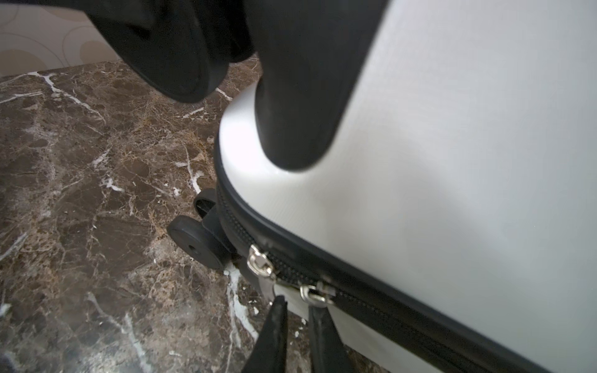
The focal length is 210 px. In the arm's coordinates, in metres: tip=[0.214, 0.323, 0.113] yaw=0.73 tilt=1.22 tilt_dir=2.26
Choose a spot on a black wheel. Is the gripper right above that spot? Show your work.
Black wheel: at (187, 232)
Going straight down, the gripper lands at: (298, 304)
Gap right in the image ≈ -0.084 m
Gap up in the image ≈ 0.060 m
Image right, in the arm's axes = (cos(yaw), sin(yaw)) = (cos(0.73), sin(0.73)) = (0.745, 0.667)
Image up, in the arm's axes = (-sin(yaw), cos(yaw)) = (-0.667, 0.745)
Move = gap right · image right + gap up · image up = -0.084 · (0.745, 0.667) + 0.060 · (-0.667, 0.745) = (-0.103, -0.011) m
Target = tip + move = (0.214, 0.323) + (-0.103, -0.011) = (0.111, 0.312) m
Length of the move = √((-0.103)² + (-0.011)²) = 0.104 m
Lined up (within 0.02 m)? 0.104 ≥ 0.02, so no
